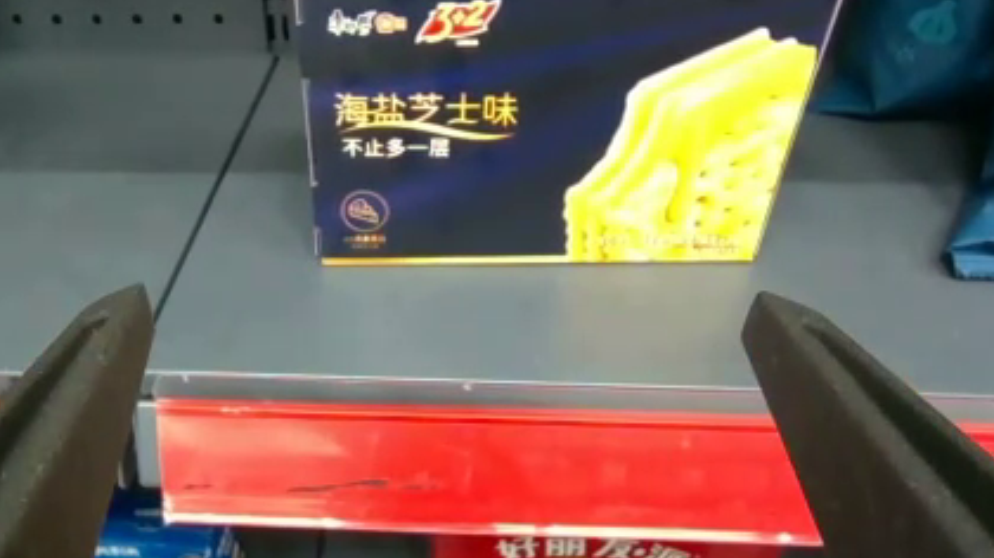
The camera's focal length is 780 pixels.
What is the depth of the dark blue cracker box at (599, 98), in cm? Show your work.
Actual span ≈ 17.0 cm
Edge pixels: (307, 101), (806, 97)
Span in pixels = √((806 − 307)² + (101 − 97)²) = 499 px
Depth = focal length × actual span ÷ span in pixels = 780 × 17.0 ÷ 499 = 26.6 cm
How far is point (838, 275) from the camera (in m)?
0.29
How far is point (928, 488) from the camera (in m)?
0.08
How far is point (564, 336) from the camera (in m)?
0.26
